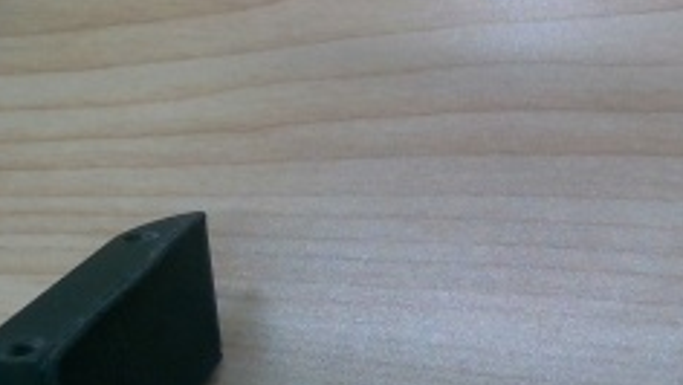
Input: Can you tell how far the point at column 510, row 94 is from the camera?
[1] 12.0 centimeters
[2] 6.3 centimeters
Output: 1
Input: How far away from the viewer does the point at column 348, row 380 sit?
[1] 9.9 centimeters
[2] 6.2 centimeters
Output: 1
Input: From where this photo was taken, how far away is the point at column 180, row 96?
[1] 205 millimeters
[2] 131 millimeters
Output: 2
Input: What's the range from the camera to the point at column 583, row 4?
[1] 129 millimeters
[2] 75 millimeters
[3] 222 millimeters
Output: 1
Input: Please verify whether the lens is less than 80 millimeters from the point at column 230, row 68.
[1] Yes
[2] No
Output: 2
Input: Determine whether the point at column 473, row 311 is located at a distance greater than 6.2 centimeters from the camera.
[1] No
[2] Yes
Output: 2
